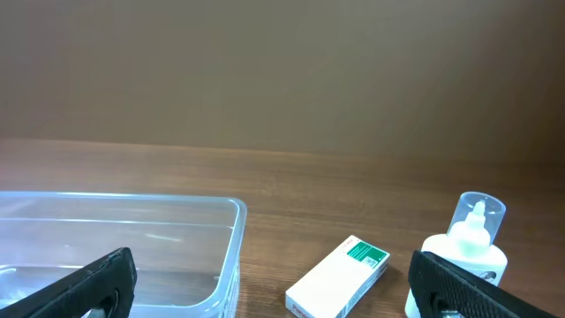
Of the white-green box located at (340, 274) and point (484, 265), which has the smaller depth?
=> point (484, 265)
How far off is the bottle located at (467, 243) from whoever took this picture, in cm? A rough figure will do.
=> approximately 22 cm
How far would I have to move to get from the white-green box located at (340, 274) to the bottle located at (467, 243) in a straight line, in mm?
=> approximately 125 mm
